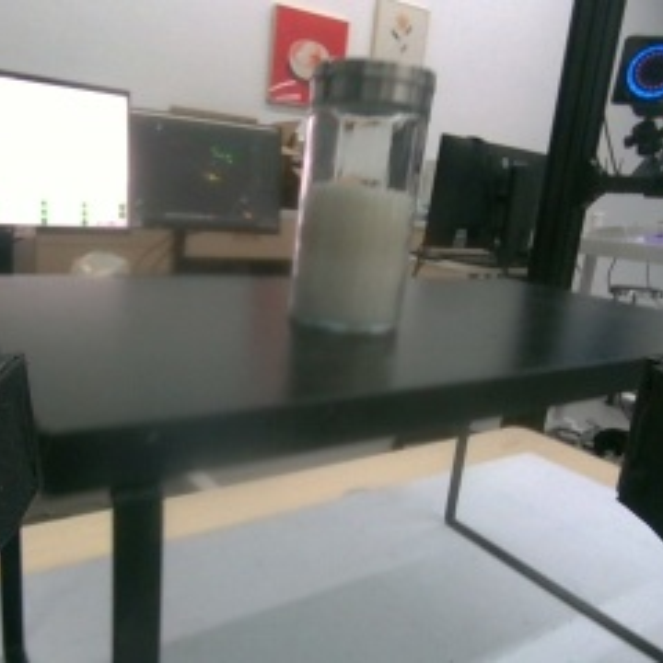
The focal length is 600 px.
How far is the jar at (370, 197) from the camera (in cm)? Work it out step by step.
Physical size ≈ 4.5 cm
Endpoints: (301, 188), (416, 203)
Apparent size = √((416 - 301)² + (203 - 188)²) = 116 px
Depth = focal length × physical size / apparent size = 600 × 4.5 / 116 = 23.3 cm
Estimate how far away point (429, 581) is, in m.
0.435
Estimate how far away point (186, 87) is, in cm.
296.5
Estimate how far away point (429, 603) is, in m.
0.412
